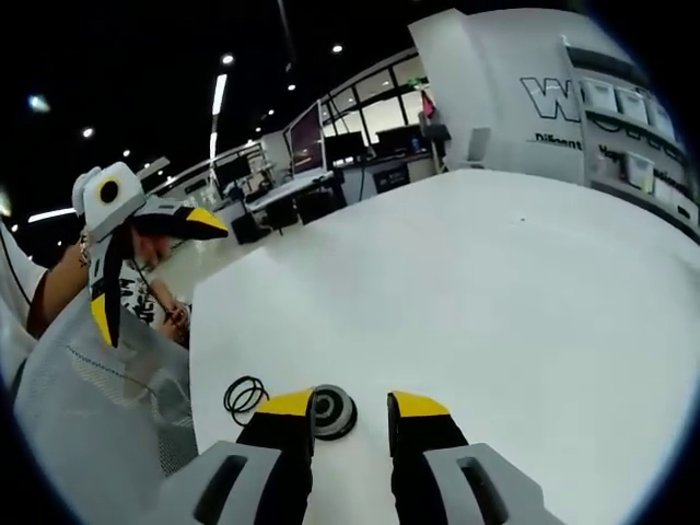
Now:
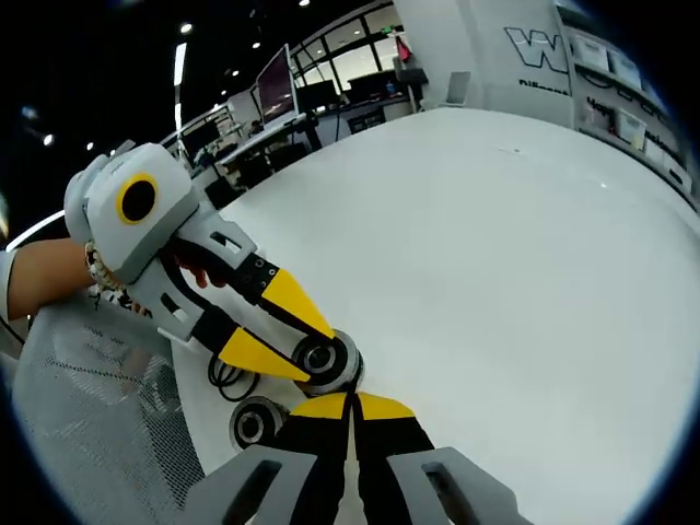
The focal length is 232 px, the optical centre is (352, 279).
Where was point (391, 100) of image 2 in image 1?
[415, 156]
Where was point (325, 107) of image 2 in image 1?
[353, 159]
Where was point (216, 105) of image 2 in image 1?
[249, 141]
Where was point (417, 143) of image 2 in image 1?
[433, 210]
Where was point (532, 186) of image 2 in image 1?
[532, 257]
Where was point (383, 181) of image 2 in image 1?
[398, 249]
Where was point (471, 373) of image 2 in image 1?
hidden
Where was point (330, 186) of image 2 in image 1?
[351, 249]
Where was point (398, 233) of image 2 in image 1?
[404, 302]
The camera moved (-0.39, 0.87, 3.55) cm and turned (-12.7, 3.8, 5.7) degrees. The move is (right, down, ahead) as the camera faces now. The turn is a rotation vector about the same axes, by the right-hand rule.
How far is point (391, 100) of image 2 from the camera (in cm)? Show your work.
In image 1: (415, 156)
Lens distortion: too large to triangulate
Depth ≈ 168.5 cm
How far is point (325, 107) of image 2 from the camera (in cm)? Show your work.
In image 1: (353, 159)
Lens distortion: too large to triangulate
Depth ≈ 205.3 cm
